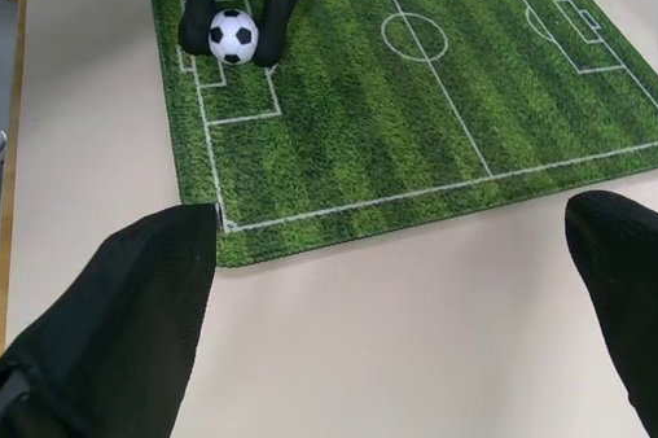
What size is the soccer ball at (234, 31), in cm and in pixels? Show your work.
True span ≈ 2.2 cm
Edge pixels: (234, 9), (234, 64)
Span in pixels = 64 - 9 = 55 px
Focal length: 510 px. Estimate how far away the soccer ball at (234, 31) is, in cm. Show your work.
Depth = focal length · true span / span in pixels = 510 · 2.2 / 55 = 20.4 cm
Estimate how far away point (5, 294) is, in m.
0.157
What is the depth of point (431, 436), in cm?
14.7
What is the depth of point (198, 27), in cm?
20.7
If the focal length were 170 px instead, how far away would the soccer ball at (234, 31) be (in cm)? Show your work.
Depth = focal length · true span / span in pixels = 170 · 2.2 / 55 = 6.8 cm
